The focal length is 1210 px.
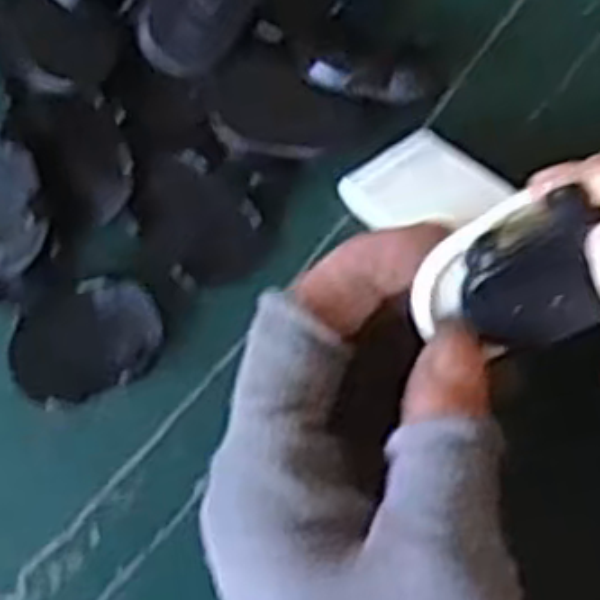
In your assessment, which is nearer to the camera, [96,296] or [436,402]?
[436,402]

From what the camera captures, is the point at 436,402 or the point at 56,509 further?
the point at 56,509

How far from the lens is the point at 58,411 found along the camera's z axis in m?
0.337

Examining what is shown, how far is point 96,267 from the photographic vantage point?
339 mm

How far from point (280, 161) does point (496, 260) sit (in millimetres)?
88

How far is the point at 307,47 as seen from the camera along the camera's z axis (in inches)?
13.64

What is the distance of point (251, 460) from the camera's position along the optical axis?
0.865 ft

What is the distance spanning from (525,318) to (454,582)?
64mm

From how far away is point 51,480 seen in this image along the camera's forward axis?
0.337 m

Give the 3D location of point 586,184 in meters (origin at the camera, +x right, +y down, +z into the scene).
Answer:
(0.064, -0.026, 0.267)

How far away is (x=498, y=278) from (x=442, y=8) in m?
0.110

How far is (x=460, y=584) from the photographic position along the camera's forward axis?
245mm

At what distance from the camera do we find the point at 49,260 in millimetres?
341

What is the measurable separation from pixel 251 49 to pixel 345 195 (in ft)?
0.167

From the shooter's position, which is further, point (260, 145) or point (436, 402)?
point (260, 145)

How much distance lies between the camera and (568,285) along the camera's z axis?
27.3cm

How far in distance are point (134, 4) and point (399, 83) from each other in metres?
0.080

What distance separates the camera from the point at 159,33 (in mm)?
343

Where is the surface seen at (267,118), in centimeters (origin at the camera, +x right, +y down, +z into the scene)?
(-0.9, -5.2, 34.1)

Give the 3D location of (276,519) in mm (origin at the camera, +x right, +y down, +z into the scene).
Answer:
(-5, 46, 259)

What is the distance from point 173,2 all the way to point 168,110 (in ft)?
0.103
